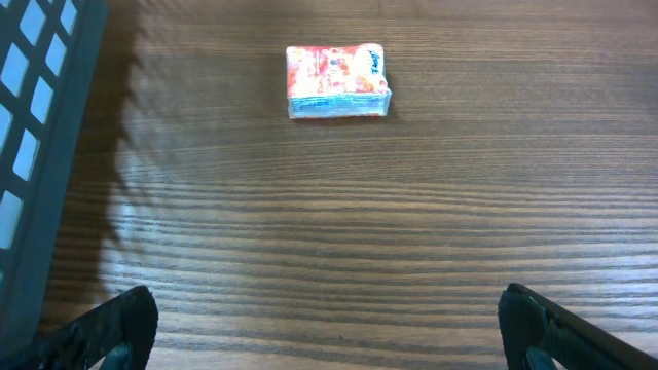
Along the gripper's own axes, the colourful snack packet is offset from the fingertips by 0.4 centimeters right, 3.8 centimeters up and 17.8 centimeters forward.
